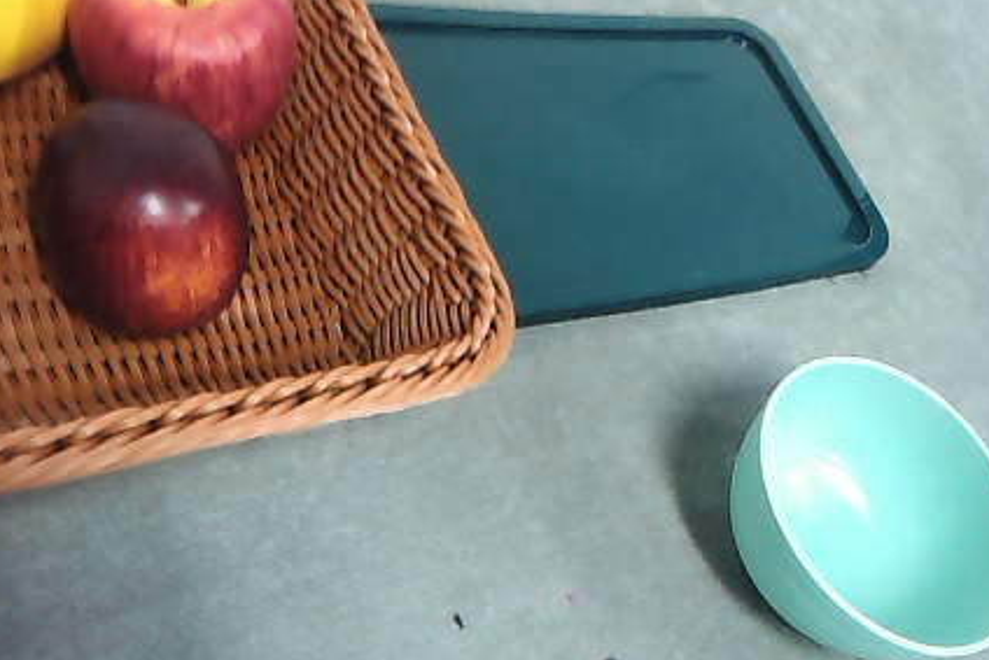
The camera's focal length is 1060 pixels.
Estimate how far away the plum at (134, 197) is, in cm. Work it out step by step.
Actual size ≈ 6.7 cm
Edge pixels: (121, 101), (155, 337)
Apparent size = sqrt((155 - 121)^2 + (337 - 101)^2) = 238 px
Depth = focal length * actual size / apparent size = 1060 * 6.7 / 238 = 29.8 cm
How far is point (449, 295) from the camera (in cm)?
34.4
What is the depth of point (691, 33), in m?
0.56
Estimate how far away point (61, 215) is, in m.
0.29
